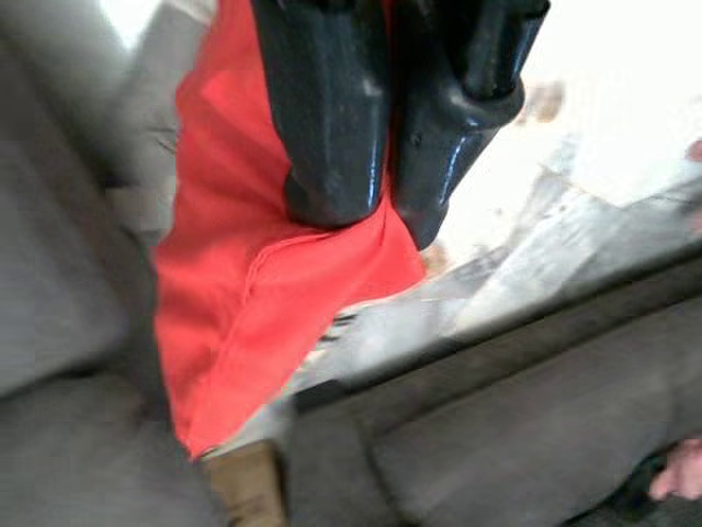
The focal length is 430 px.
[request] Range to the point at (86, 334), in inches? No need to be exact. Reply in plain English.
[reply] Estimated at 15 inches.
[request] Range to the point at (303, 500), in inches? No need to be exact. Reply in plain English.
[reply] Estimated at 37 inches.
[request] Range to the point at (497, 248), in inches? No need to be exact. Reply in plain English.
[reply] Estimated at 44 inches.
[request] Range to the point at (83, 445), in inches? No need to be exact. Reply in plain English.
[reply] Estimated at 13 inches.
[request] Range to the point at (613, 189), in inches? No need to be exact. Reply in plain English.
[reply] Estimated at 45 inches.
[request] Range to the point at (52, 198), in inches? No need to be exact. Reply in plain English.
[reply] Estimated at 14 inches.
